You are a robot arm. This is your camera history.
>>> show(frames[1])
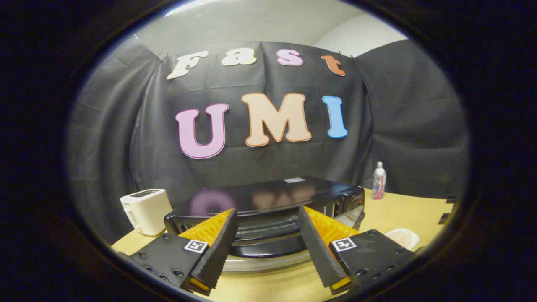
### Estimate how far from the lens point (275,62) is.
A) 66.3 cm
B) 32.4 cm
A

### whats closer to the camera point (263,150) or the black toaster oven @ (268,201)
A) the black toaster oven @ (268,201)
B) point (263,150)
A

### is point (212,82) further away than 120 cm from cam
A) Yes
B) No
B

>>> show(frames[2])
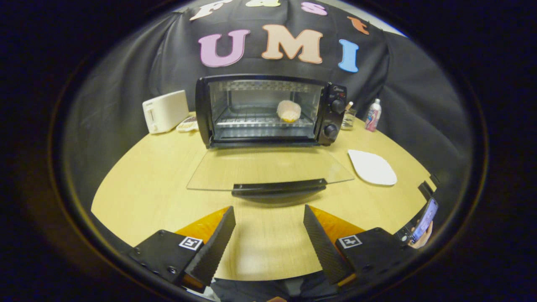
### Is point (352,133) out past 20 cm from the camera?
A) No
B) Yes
B

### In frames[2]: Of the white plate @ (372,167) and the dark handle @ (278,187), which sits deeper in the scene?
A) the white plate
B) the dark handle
A

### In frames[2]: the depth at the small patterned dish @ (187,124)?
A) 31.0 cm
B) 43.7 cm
B

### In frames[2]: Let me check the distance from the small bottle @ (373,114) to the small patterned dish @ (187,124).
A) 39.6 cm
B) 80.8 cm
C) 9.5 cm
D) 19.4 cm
B

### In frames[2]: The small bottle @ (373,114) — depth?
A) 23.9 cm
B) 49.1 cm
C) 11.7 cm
B

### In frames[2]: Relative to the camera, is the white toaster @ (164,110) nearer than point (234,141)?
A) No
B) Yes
A

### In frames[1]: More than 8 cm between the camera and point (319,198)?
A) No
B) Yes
B

